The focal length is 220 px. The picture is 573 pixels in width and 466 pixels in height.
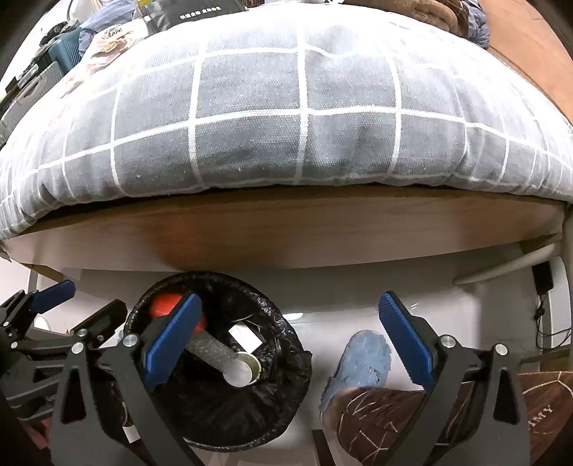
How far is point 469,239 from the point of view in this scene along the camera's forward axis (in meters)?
0.247

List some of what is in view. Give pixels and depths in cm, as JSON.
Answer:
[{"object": "grey checked duvet", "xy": [286, 107], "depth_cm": 8.5}, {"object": "red bag", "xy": [163, 305], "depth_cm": 28.4}, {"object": "bin", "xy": [286, 394], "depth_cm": 23.2}]

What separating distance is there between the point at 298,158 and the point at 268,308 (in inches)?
8.79

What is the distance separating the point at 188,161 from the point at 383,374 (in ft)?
1.777

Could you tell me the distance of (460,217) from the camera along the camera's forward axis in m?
0.179

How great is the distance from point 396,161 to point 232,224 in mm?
131

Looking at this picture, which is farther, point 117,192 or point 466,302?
point 466,302

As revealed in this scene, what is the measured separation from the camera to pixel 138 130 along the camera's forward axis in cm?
7.9

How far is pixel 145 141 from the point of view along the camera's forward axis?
81 mm

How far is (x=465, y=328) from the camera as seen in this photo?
1.557 feet

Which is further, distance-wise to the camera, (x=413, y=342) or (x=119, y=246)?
(x=119, y=246)

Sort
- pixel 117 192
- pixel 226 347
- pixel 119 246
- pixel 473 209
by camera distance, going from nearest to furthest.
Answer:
pixel 117 192, pixel 473 209, pixel 119 246, pixel 226 347

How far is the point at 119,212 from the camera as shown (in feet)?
0.485

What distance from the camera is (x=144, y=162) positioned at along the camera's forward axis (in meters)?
0.086

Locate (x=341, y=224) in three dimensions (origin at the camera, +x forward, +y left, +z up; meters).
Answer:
(0.186, -0.042, 0.008)

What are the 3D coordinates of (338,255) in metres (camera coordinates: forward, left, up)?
(0.258, -0.055, -0.025)

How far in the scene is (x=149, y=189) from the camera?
0.100 m

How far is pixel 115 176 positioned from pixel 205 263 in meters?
0.193
